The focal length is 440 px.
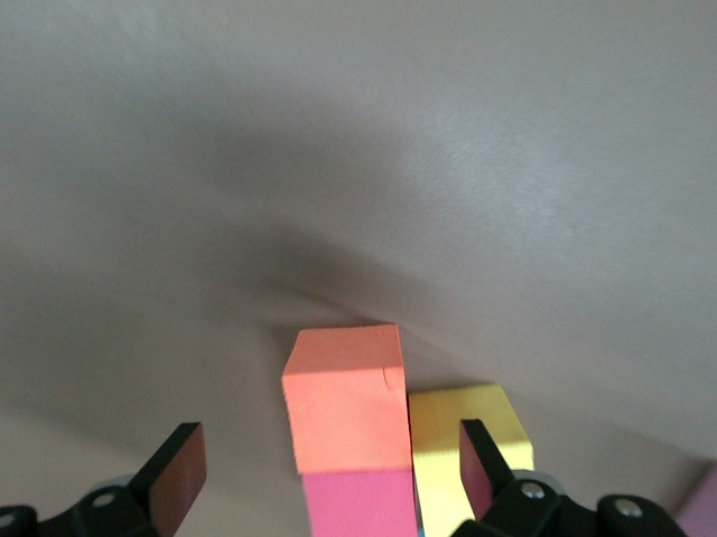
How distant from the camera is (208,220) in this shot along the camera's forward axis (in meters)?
0.261

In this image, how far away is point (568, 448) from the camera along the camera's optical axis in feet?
0.939

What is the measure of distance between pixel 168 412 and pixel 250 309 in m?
0.100

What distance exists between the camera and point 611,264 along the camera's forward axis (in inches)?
9.97

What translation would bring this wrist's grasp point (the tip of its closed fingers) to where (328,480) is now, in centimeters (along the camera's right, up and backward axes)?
(-0.7, -5.5, -7.1)

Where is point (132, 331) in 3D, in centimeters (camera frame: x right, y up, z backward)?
(-15.0, -4.0, -28.4)

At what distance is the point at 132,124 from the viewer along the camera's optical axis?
250 mm

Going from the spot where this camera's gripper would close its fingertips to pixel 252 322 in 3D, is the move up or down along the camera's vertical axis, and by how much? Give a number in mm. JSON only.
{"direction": "up", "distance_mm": 26}

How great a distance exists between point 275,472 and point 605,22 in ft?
1.115

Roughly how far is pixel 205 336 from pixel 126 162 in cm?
11.6

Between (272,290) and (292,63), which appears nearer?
(292,63)

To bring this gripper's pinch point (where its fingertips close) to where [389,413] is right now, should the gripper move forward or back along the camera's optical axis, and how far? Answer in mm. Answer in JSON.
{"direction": "forward", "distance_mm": 58}

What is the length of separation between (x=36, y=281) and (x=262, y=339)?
152mm

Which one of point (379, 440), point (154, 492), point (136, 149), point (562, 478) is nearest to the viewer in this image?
point (154, 492)

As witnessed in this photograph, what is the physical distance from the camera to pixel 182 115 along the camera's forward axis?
0.810ft

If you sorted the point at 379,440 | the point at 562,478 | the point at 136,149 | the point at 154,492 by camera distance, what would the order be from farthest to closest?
1. the point at 562,478
2. the point at 136,149
3. the point at 379,440
4. the point at 154,492

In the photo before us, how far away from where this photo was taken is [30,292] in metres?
0.281

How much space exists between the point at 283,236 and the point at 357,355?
84mm

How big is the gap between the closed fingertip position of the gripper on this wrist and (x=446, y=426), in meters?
0.103

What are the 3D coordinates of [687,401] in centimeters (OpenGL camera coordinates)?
(20.7, -8.3, -27.2)

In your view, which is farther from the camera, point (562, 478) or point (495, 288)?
point (562, 478)

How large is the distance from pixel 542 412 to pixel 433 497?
9.9 cm

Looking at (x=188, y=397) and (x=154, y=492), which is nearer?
(x=154, y=492)

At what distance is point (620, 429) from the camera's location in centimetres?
28.0

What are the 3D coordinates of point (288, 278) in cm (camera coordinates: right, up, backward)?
(-4.5, -0.5, -26.8)

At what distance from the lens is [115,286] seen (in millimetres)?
276

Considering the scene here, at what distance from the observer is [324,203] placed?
10.02 inches
